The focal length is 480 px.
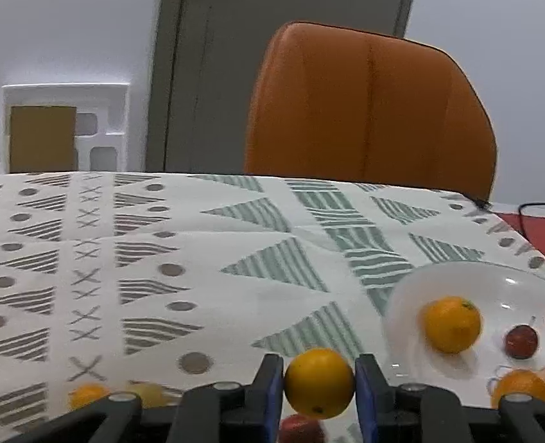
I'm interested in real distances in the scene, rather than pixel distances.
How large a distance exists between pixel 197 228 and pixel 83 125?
1.350 metres

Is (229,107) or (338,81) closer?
(338,81)

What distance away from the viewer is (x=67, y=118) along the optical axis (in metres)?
1.506

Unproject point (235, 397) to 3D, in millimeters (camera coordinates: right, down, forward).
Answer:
(-9, 39, 101)

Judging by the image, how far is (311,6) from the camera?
5.108ft

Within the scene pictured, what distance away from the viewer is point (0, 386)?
0.707ft

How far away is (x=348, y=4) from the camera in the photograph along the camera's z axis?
1576mm

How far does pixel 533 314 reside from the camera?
12.65 inches

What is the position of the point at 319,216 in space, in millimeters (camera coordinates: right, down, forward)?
(43, -5, 443)

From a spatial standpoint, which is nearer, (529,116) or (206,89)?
(529,116)

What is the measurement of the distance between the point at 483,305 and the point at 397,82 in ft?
1.843

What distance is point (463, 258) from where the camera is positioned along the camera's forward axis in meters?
0.423

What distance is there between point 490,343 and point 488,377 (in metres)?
0.035

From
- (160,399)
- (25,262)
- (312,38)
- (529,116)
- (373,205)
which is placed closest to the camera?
(160,399)

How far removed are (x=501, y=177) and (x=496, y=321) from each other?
997 mm

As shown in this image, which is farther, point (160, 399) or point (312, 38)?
point (312, 38)

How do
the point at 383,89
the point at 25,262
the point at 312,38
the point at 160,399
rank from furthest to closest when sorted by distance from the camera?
the point at 383,89, the point at 312,38, the point at 25,262, the point at 160,399

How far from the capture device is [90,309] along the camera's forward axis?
0.940ft

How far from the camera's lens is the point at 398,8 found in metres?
1.615

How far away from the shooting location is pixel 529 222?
55.0 centimetres

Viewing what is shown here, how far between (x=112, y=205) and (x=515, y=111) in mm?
1098

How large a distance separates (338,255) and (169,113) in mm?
1371

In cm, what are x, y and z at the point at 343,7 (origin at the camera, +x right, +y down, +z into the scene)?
(23.6, -77.0, 157.9)
